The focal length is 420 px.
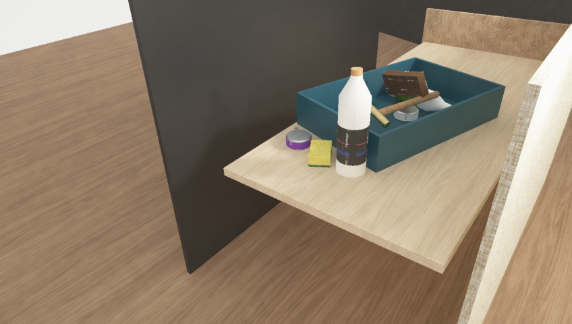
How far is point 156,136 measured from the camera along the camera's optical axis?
2813mm

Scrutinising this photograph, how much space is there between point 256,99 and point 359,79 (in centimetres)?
73.6

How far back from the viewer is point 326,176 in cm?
122.6

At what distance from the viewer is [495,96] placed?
143.8cm

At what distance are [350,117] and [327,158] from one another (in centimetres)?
17.6

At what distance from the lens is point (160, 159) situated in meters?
2.554

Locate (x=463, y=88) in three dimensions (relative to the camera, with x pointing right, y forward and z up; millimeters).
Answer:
(665, 1573, 276)

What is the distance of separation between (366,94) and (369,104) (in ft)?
0.101

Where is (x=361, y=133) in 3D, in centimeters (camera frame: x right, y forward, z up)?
(20.5, 114.3, 7.8)

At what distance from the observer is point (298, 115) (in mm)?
1490

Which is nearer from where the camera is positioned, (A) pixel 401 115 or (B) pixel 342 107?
(B) pixel 342 107

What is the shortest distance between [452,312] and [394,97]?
0.846 metres

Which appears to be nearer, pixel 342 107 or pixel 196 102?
pixel 342 107

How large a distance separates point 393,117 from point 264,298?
0.852 metres

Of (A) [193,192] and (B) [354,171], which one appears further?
(A) [193,192]

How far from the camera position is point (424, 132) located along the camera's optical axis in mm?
1287

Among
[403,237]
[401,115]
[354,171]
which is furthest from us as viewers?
[401,115]

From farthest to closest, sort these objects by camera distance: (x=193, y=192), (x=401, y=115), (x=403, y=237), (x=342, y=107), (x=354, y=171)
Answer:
(x=193, y=192), (x=401, y=115), (x=354, y=171), (x=342, y=107), (x=403, y=237)

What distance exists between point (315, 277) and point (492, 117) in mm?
912

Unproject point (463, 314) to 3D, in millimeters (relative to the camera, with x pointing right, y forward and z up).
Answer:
(396, 936, -339)

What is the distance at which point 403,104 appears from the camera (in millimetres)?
1404

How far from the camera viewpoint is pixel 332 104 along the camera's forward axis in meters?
1.563

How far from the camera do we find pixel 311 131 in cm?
145.4
